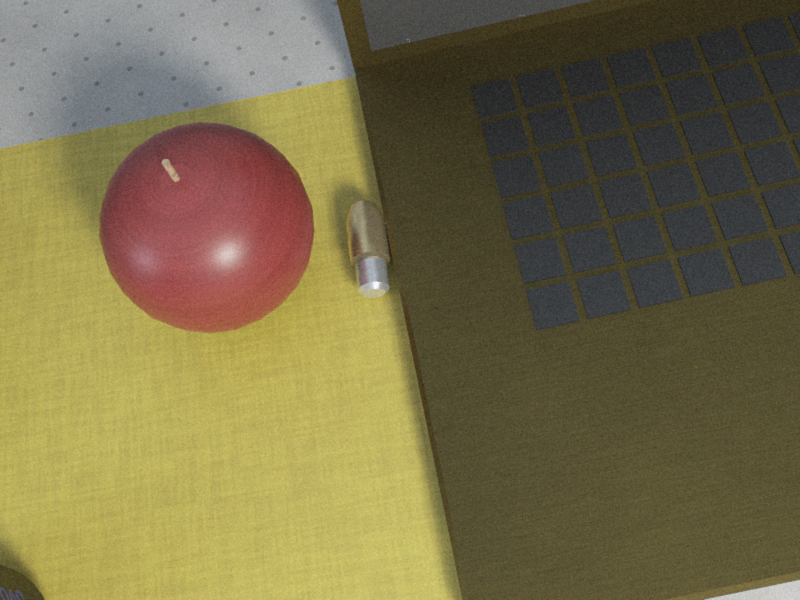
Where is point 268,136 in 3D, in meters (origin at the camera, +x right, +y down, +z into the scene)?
(-0.057, -0.071, 0.386)

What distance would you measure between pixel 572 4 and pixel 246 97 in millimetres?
146

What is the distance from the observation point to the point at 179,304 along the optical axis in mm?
303

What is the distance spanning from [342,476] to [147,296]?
0.310 feet

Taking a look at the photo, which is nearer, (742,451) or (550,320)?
(742,451)

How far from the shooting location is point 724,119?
1.148 feet

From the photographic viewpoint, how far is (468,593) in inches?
11.45

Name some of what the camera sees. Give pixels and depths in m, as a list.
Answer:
- plug (368,248): 0.341 m

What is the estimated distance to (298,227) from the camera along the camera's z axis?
314 millimetres

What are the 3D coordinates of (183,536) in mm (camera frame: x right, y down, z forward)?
(-78, 86, 321)

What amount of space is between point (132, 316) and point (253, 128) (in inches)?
3.84

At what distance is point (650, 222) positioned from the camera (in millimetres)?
335

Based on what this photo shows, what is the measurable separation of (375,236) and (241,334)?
6.6 centimetres

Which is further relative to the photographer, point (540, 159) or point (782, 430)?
point (540, 159)

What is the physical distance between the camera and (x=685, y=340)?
316mm

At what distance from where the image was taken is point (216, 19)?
1.366 feet

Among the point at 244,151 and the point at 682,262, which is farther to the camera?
the point at 682,262

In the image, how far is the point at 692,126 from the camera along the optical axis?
34.9 cm
